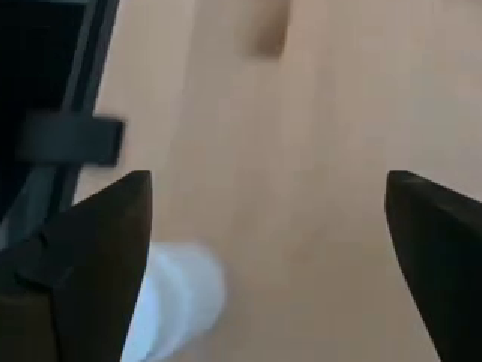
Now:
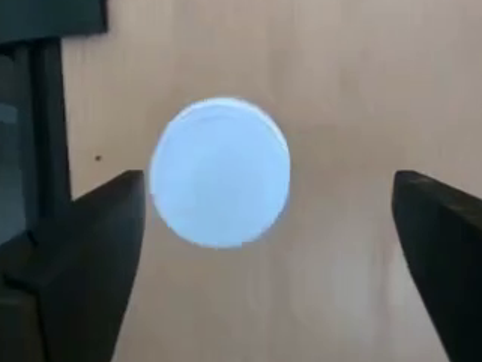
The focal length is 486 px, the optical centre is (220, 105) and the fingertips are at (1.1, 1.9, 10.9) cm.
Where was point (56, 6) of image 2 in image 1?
[83, 140]
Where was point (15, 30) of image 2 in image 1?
[53, 153]
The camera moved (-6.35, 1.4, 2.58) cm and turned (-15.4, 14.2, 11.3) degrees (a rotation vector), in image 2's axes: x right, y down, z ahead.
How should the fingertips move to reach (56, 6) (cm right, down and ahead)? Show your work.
Match in image 1: (83, 140)
Lens distortion: small
With the camera's turn undone = (83, 140) rotated by (15.4, -14.2, -11.3) degrees = (-64, 48)
Disparity in x = -64 - 56 = -120 px
Pixels from centre = -64 - 220 = -284 px
Depth = (focal length · move right - pixels from centre · move ahead) / disparity = (486 · (-6.35) - (-284) · 2.58) / (-120) = (-3086.1 - (-732.72)) / (-120) = -2353.38 / (-120) = 19.6 cm
Right of the camera = (x - centre x) · depth / focal length = (56 - 220) · 19.6 / 486 = -6.6 cm
Down from the camera = (y - centre y) · depth / focal length = (6 - 105) · 19.6 / 486 = -4.0 cm
Offset = (right, down, depth) - fingertips = (-6.6, -4.0, 19.6) - (1.1, 1.9, 10.9) = (-7.7, -5.9, 8.7) cm
Would the fingertips close on that exact spot? no
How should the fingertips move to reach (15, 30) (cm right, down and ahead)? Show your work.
Match in image 1: (53, 153)
Lens distortion: small
With the camera's turn undone = (53, 153) rotated by (15.4, -14.2, -11.3) degrees = (-96, 69)
Disparity in x = -96 - 15 = -111 px
Pixels from centre = -96 - 220 = -316 px
Depth = (focal length · move right - pixels from centre · move ahead) / disparity = (486 · (-6.35) - (-316) · 2.58) / (-111) = (-3086.1 - (-815.28)) / (-111) = -2270.82 / (-111) = 20.5 cm
Right of the camera = (x - centre x) · depth / focal length = (15 - 220) · 20.5 / 486 = -8.6 cm
Down from the camera = (y - centre y) · depth / focal length = (30 - 105) · 20.5 / 486 = -3.2 cm
Offset = (right, down, depth) - fingertips = (-8.6, -3.2, 20.5) - (1.1, 1.9, 10.9) = (-9.7, -5.1, 9.6) cm
Would the fingertips close on that exact spot? no
